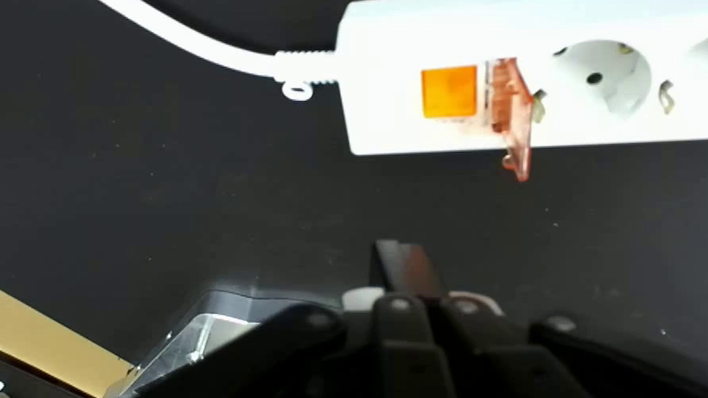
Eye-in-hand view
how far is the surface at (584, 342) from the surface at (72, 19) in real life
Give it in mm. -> I get 243mm.
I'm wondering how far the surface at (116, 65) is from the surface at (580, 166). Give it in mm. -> They're about 221mm apart.
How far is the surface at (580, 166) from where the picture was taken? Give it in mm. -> Approximately 282mm.
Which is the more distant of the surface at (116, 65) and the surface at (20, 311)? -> It would be the surface at (20, 311).
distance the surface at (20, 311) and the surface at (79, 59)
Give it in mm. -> The distance is about 981mm.
